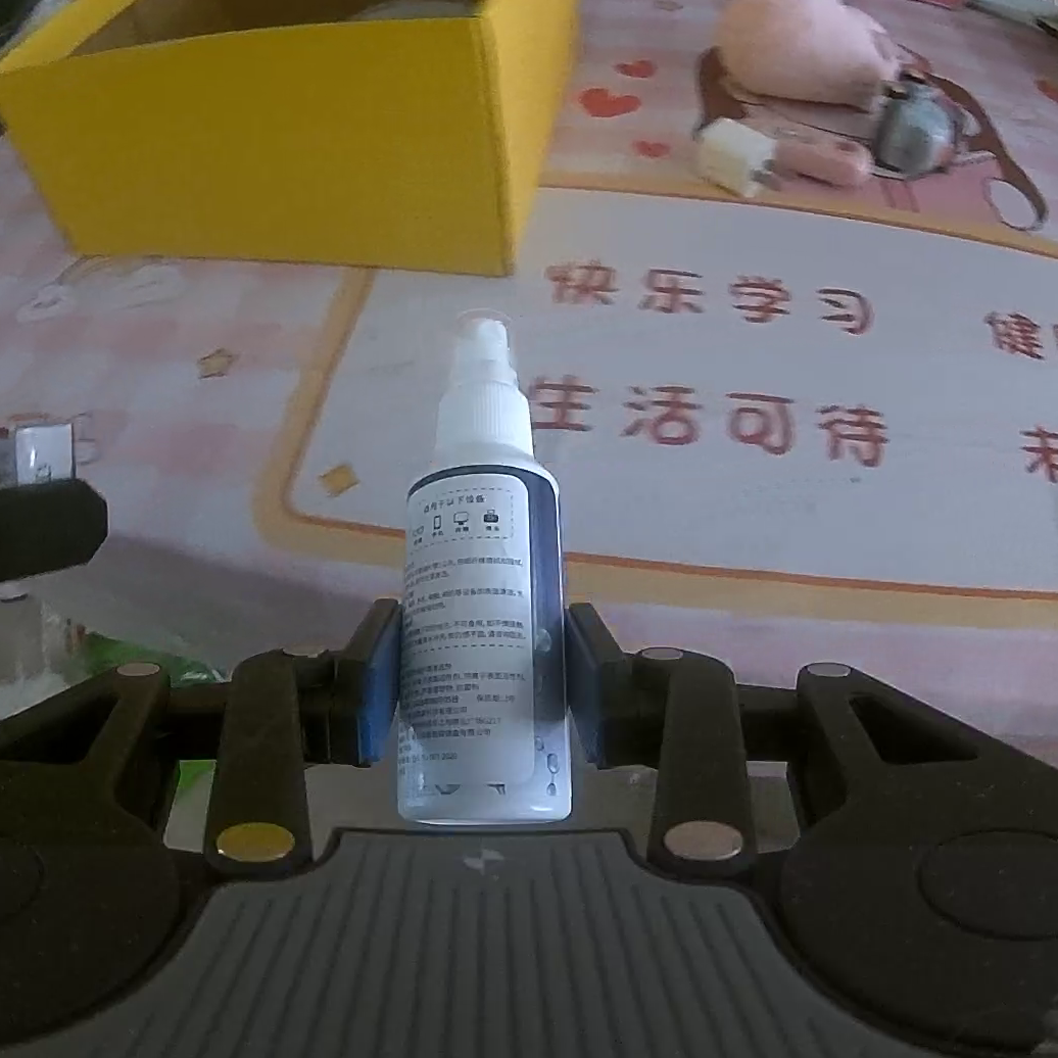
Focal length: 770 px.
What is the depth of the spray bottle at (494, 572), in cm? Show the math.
Real span ≈ 2.9 cm
Edge pixels: (404, 572), (565, 572)
Apparent span = 565 - 404 = 161 px
Distance from the camera = focal length * real span / apparent span = 770 * 2.9 / 161 = 13.9 cm
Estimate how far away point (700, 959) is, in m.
0.043
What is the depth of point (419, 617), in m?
0.130
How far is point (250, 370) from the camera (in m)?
0.300
